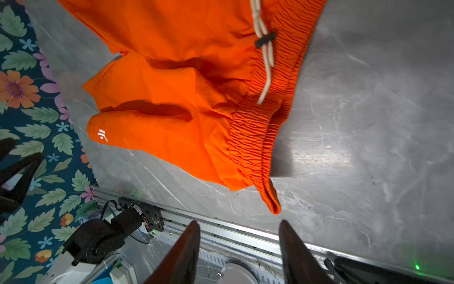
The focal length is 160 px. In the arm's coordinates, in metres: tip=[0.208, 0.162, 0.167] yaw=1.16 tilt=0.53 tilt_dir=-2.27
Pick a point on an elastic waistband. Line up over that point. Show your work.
Elastic waistband: at (255, 137)
Spot straight below the gripper: (289, 142)
Gap right in the picture ≈ -0.025 m
Gap up in the picture ≈ 0.022 m
Picture right, in the arm's axes = (cos(yaw), sin(yaw)) = (cos(1.16), sin(1.16)) = (0.399, 0.917)
Picture up, in the arm's axes = (-sin(yaw), cos(yaw)) = (-0.917, 0.399)
Move = gap right × picture right + gap up × picture up = -0.025 × (0.399, 0.917) + 0.022 × (-0.917, 0.399) = (-0.030, -0.014) m
Goal = tip + move = (0.208, 0.162) + (-0.030, -0.014) = (0.178, 0.148) m
Length of the move = √((-0.030)² + (-0.014)²) = 0.033 m
Lined up before moving (within 0.02 m)? 0.033 ≥ 0.02, so no
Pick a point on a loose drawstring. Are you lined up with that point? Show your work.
Loose drawstring: at (267, 78)
Spot straight below the gripper: (289, 142)
Gap right in the picture ≈ -0.028 m
Gap up in the picture ≈ 0.079 m
Picture right, in the arm's axes = (cos(yaw), sin(yaw)) = (cos(1.16), sin(1.16)) = (0.399, 0.917)
Picture up, in the arm's axes = (-sin(yaw), cos(yaw)) = (-0.917, 0.399)
Move = gap right × picture right + gap up × picture up = -0.028 × (0.399, 0.917) + 0.079 × (-0.917, 0.399) = (-0.084, 0.006) m
Goal = tip + move = (0.208, 0.162) + (-0.084, 0.006) = (0.124, 0.168) m
Length of the move = √((-0.084)² + 0.006²) = 0.084 m
Lined up (within 0.02 m)? 0.084 ≥ 0.02, so no
